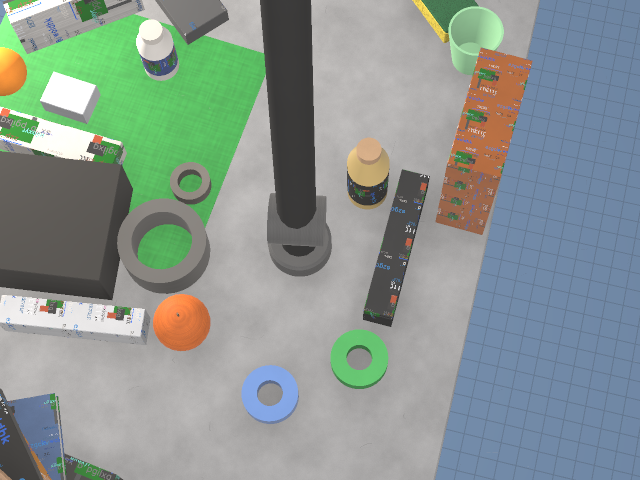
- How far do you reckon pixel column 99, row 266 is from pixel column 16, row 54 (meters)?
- about 0.34 meters
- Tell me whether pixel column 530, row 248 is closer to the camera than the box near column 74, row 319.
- no
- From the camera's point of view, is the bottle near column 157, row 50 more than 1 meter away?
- yes
